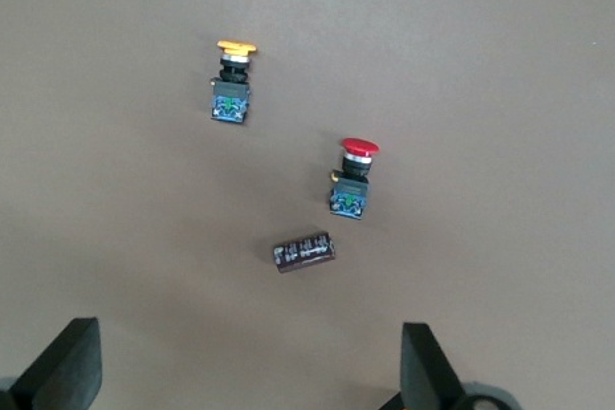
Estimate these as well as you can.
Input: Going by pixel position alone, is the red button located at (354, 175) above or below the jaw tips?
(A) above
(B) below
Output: A
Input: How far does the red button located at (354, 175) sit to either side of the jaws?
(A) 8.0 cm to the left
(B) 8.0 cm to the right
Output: B
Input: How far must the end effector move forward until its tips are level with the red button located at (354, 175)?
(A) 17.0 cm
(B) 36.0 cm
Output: B
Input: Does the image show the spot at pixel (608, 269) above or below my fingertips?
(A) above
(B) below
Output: A
